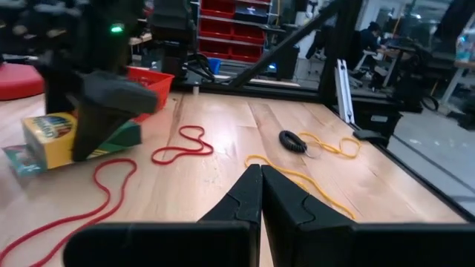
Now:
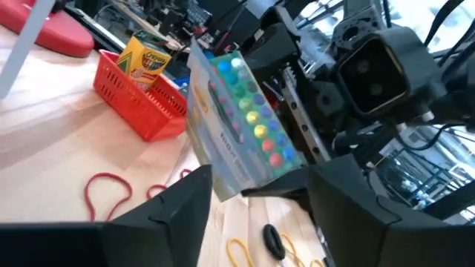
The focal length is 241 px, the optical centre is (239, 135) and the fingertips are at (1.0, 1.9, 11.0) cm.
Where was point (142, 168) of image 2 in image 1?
[140, 144]
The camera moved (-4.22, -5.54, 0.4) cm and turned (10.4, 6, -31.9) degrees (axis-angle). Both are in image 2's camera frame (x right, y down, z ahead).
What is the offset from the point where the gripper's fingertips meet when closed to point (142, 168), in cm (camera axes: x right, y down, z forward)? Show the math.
Same point in image 1: (140, 144)
Lens distortion: small
Corrected for the turn = (140, 144) rotated by (-10.4, -6, 31.9) degrees = (109, 123)
Shift in y = 123 − 168 = -45 px
Pixels from centre = 123 − 135 = -12 px
Depth = (focal length × move down − pixels from centre × move ahead) ÷ shift = (241 × (-5.54) − (-12) × 0.4) ÷ (-45) = (-1335.14 − (-4.8)) ÷ (-45) = -1330.34 ÷ (-45) = 29.6 cm
Right of the camera = (x − centre x) × depth ÷ focal length = (142 − 239) × 29.6 ÷ 241 = -11.9 cm
Down from the camera = (y − centre y) × depth ÷ focal length = (168 − 135) × 29.6 ÷ 241 = 4.1 cm
Offset = (right, down, depth) − fingertips = (-11.9, 4.1, 29.6) − (1.0, 1.9, 11.0) = (-12.9, 2.2, 18.6) cm
Between the fingers? no
